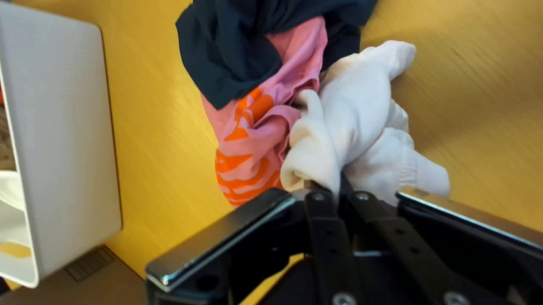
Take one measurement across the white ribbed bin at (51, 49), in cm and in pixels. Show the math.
True span ≈ 14.9 cm
Edge pixels: (13, 144), (113, 144)
Span in the image = 113 − 13 = 100 px
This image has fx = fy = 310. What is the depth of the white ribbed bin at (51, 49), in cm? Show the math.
Depth = focal length × true span / span in the image = 310 × 14.9 / 100 = 46.2 cm
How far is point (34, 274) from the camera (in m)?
0.471
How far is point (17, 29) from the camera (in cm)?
39.6
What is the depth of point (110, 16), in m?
0.497
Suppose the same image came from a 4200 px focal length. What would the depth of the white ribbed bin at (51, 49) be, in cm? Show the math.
Depth = focal length × true span / span in the image = 4200 × 14.9 / 100 = 625.8 cm
